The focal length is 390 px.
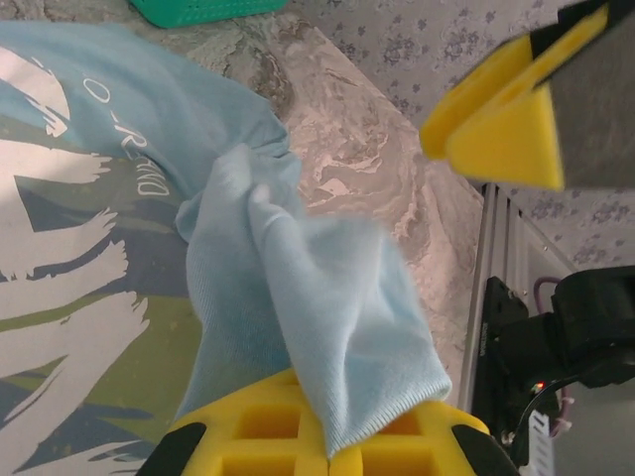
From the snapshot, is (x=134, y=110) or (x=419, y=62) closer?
(x=134, y=110)

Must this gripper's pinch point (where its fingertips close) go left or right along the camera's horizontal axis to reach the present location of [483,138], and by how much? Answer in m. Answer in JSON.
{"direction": "right", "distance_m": 0.054}

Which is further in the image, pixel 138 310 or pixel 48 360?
pixel 138 310

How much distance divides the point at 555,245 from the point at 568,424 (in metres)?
0.311

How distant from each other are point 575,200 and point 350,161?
1.329 feet

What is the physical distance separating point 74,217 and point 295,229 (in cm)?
16.9

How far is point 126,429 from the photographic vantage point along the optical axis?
190 mm

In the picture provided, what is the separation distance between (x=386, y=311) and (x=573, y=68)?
94 millimetres

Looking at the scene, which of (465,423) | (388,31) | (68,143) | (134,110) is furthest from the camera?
(388,31)

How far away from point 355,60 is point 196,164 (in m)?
0.423

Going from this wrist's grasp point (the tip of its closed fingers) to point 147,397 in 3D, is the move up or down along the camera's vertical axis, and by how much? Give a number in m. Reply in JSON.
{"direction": "down", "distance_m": 0.046}

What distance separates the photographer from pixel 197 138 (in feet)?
0.855

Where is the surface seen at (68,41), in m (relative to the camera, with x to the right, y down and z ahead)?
(-0.154, -0.120, 0.234)

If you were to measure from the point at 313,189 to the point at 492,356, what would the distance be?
0.811 feet

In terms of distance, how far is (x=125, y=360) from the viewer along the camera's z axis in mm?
201

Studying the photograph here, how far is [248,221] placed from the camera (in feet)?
0.359

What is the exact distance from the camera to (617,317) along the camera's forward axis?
0.306 meters

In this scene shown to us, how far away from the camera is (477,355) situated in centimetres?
39.0

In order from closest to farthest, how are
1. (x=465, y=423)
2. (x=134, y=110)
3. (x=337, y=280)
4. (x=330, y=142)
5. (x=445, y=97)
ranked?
(x=465, y=423), (x=337, y=280), (x=445, y=97), (x=134, y=110), (x=330, y=142)

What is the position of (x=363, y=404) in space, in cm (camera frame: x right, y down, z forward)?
(0.7, 2.8, 6.6)

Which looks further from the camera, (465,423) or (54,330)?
(54,330)

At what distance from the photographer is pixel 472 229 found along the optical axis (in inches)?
20.13

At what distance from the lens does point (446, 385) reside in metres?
0.071

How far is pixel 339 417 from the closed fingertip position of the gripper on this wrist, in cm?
2.8

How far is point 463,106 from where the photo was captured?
17.2 centimetres

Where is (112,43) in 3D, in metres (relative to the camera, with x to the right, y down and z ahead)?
(-0.140, -0.131, 0.258)

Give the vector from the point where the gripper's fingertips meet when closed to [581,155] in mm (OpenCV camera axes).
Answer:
(81, -62, 30)
